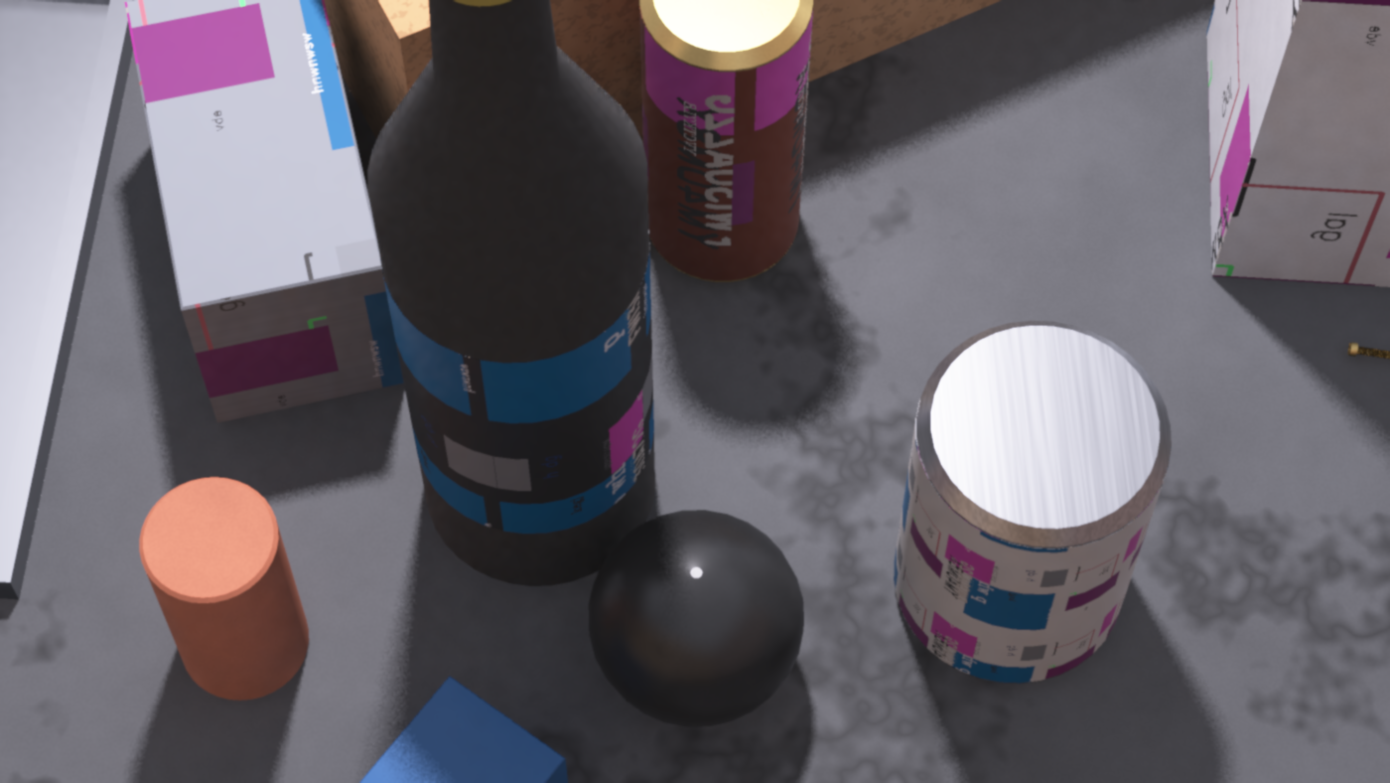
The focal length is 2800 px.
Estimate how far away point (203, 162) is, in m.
0.889
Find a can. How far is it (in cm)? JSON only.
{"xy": [1028, 499], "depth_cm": 79.6}
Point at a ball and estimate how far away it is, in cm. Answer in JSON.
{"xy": [696, 618], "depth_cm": 82.9}
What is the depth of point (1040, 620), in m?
0.839
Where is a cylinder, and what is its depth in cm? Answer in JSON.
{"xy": [225, 587], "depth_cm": 81.8}
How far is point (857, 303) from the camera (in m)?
0.953
